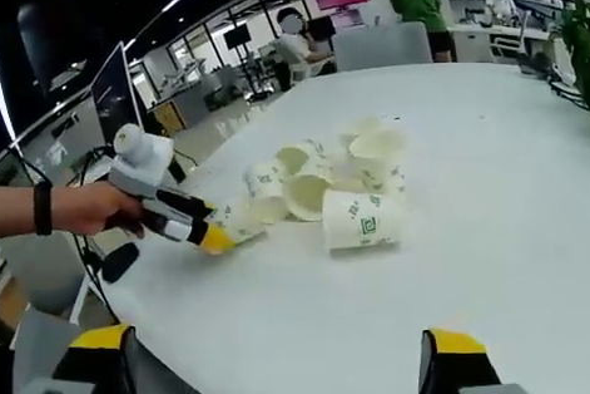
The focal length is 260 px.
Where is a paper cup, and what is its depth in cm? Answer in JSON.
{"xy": [357, 220], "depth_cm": 26.3}
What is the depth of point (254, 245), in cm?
37.3
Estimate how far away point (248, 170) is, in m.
0.420
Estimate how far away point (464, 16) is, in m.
2.660
